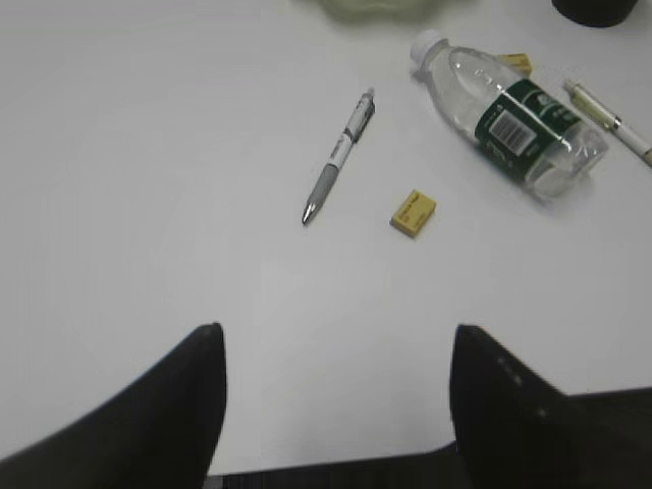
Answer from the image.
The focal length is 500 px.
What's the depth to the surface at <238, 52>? 46.9 centimeters
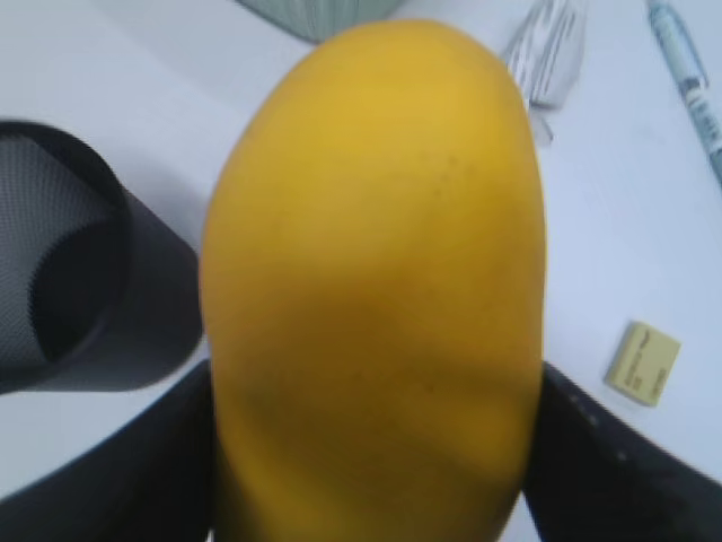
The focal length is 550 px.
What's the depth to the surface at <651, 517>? 6.6 centimeters
